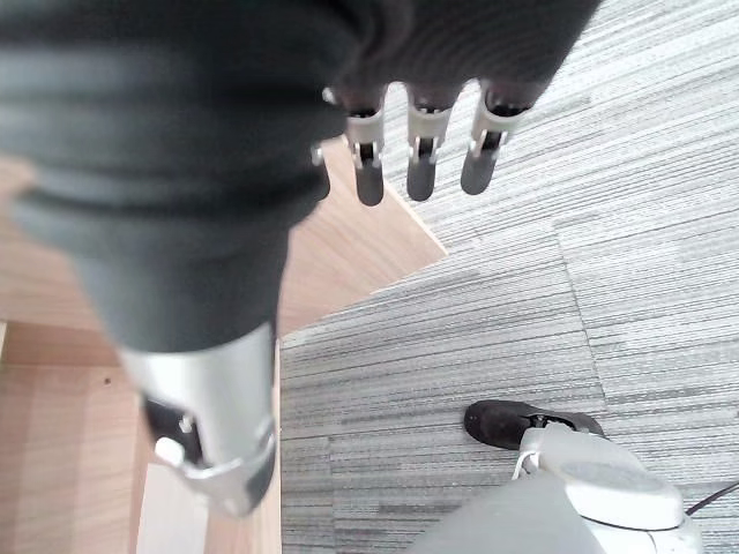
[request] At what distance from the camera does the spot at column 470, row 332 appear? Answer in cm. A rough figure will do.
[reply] It's about 63cm away.
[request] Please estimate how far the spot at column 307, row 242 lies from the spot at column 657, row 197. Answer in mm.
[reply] The distance is about 532mm.
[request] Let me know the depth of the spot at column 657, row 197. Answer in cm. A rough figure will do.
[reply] It's about 55cm away.
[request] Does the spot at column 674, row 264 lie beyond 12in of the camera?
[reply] Yes.
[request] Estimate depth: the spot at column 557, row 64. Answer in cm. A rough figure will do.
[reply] 7cm from the camera.
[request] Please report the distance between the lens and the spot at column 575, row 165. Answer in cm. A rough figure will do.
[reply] That's 61cm.
